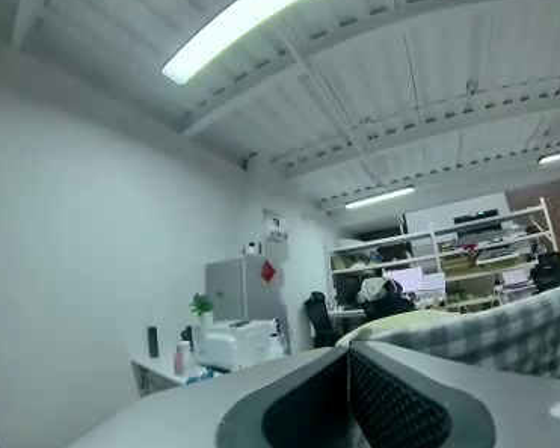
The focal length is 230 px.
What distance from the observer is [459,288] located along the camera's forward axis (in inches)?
110.74

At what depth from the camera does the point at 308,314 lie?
275.6 centimetres

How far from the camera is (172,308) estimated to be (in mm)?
1755

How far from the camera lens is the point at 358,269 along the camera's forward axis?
3651 mm

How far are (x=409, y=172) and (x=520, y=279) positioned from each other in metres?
2.337

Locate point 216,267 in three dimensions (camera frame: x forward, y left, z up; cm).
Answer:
(200.4, 55.8, -37.7)

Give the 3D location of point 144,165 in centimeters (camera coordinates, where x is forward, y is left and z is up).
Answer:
(180.5, 113.2, 47.2)

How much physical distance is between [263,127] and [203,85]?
76.6cm

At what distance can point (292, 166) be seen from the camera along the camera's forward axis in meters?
3.131

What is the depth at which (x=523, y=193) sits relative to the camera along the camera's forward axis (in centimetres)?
340.1

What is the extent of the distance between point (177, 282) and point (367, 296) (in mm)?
1699

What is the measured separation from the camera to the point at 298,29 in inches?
51.42

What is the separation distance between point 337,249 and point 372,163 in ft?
5.511

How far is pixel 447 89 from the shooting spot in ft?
5.228

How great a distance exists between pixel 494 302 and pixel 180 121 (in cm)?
456.4

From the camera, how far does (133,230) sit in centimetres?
165.3

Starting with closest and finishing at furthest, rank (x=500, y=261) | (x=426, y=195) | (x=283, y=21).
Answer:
(x=283, y=21), (x=500, y=261), (x=426, y=195)

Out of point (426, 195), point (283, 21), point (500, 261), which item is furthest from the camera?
point (426, 195)

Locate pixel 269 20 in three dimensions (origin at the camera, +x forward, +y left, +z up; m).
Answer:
(1.156, 0.134, 1.252)

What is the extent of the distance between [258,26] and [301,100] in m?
0.798

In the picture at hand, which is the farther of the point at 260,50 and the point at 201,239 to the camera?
the point at 201,239

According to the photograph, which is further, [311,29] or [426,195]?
[426,195]
